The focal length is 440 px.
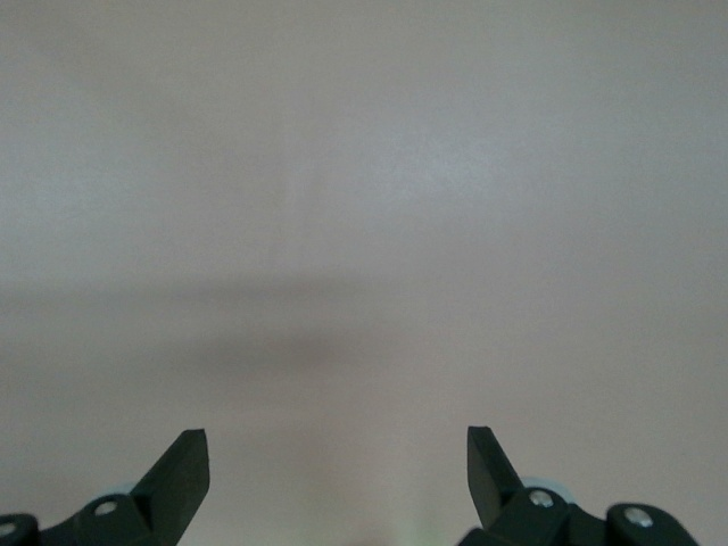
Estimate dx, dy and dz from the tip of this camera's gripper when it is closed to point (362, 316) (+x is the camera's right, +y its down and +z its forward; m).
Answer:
(0.004, 0.001, 0.479)

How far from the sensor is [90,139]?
612mm

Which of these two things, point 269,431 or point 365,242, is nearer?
point 365,242

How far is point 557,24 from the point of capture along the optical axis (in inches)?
22.90

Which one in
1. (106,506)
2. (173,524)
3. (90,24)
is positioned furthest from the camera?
(90,24)

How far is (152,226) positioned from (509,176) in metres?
0.509

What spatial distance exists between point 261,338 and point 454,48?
0.487 meters

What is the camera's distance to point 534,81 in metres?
0.593

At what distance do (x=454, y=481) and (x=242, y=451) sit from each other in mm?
330

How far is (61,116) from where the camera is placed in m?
0.608

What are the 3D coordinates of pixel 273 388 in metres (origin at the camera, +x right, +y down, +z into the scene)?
(-0.140, 0.171, 0.660)

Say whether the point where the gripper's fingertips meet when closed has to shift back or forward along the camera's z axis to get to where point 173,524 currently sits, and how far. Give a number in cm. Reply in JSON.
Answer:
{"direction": "back", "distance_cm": 3.9}

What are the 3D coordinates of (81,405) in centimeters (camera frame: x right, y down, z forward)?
(-43.7, 20.0, 66.7)

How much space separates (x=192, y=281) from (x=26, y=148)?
0.970 ft

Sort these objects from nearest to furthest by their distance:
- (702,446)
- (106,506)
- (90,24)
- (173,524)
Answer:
(106,506) < (173,524) < (90,24) < (702,446)

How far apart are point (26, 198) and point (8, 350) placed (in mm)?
232

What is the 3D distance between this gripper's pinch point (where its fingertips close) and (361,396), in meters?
0.511

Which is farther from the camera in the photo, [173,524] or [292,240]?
[292,240]

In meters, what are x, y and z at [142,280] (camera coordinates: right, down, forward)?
(-0.327, 0.008, 0.639)

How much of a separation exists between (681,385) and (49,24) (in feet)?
3.385

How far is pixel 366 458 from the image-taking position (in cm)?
67.4

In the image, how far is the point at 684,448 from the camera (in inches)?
26.15

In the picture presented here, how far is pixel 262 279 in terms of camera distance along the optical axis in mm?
637

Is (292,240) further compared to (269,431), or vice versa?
(269,431)

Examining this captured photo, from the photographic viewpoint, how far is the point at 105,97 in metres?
0.604

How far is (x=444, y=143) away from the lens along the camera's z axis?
1.990ft

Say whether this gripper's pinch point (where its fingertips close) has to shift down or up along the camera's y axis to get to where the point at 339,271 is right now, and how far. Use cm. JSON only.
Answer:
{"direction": "up", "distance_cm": 6.5}
